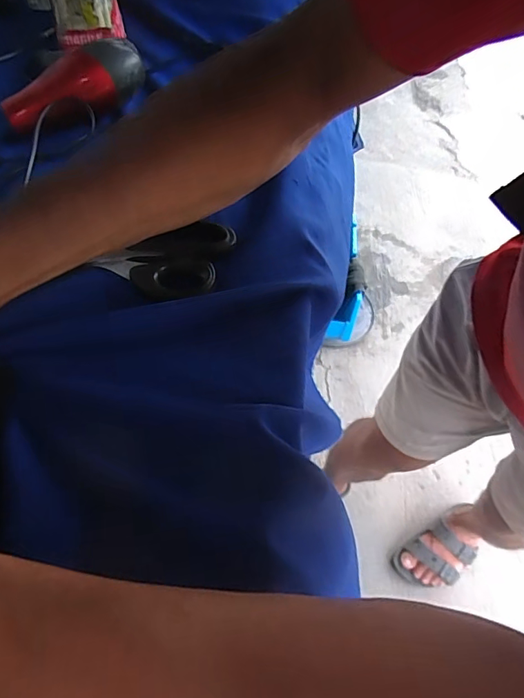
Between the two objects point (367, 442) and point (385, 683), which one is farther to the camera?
point (367, 442)

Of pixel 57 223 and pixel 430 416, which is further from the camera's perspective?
pixel 430 416

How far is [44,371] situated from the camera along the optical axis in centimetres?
26.8

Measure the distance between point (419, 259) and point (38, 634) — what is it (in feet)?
5.360

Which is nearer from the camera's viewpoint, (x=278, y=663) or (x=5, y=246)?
(x=278, y=663)

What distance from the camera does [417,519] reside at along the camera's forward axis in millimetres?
1183

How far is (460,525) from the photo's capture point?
42.59 inches

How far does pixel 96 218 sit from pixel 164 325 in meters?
0.104

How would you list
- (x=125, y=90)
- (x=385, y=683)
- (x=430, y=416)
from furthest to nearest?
1. (x=430, y=416)
2. (x=125, y=90)
3. (x=385, y=683)

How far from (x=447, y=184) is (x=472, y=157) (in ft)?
0.979

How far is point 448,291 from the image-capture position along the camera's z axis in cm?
61.2

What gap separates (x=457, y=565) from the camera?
1104mm

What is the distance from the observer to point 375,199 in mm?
1705

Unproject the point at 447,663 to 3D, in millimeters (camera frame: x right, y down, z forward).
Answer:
(51, 87, 145)

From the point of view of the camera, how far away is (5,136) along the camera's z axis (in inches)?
15.53

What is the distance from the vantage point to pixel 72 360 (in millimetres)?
279

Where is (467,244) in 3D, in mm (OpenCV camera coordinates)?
(695, -383, 1612)

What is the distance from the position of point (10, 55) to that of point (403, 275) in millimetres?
1318

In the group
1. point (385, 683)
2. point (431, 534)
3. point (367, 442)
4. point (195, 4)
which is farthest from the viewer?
point (431, 534)

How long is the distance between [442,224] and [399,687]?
1.753 metres

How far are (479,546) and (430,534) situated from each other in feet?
0.358

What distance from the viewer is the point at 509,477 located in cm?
70.9

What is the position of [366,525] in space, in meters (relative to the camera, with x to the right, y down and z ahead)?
(0.236, 0.406, 1.153)
